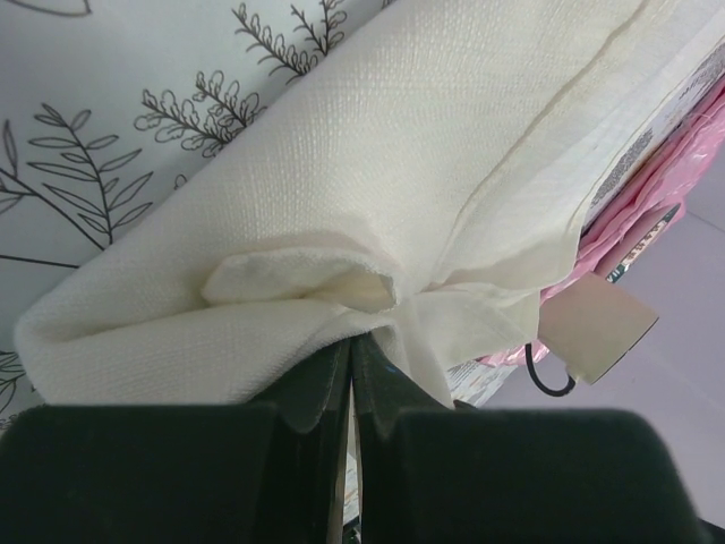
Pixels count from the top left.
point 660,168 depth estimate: 34.4 cm
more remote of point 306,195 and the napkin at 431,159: the napkin at 431,159
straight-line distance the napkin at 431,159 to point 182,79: 6.8 cm
